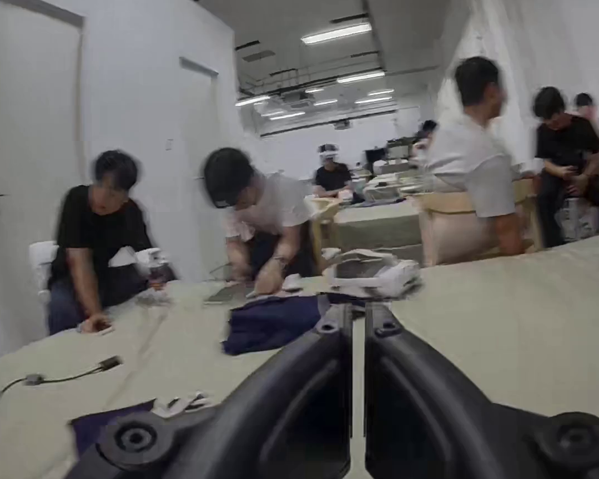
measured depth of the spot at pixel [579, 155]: 1.493 m
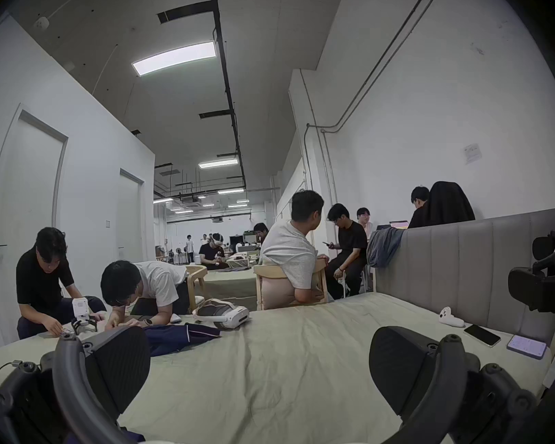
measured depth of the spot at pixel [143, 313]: 1.013 m
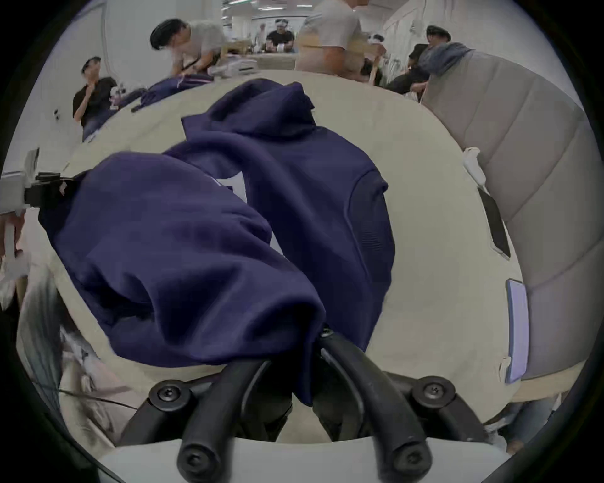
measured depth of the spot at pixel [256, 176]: 0.176 m
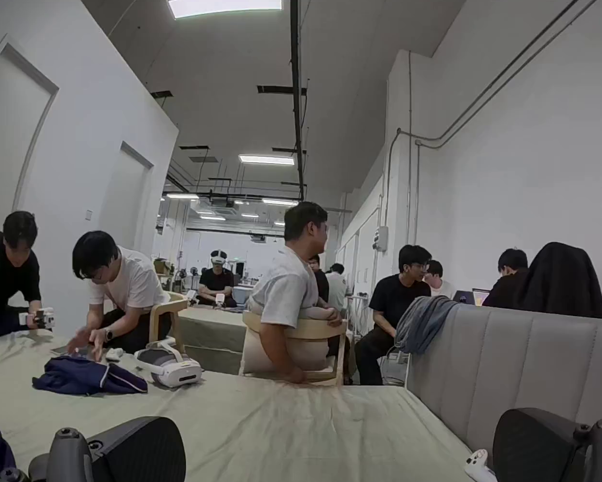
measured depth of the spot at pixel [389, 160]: 4.516 m
